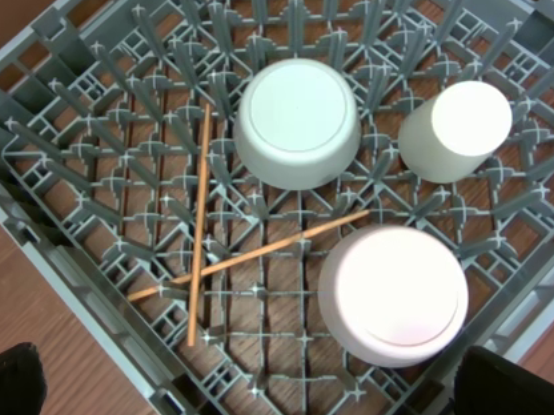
camera to point 458,124 distance pls
Round it.
33 cm
What is the range offset of point 248,177 behind point 509,119? Round it.
11 cm
Tell me the distance between the camera and point 496,20. Round it.
45 cm
If I'm looking through this camera, how far away is point 76,285? Round it.
34 cm
What distance separates point 92,402 from the camera? Round it.
40 cm
How far are point 496,20 and point 92,402 from each other? Round it.
55 cm
Find the depth of point 512,49. Round it.
46 cm
If I drew a straight line from point 512,49 to point 458,124, how long would it be? Round it.
20 cm
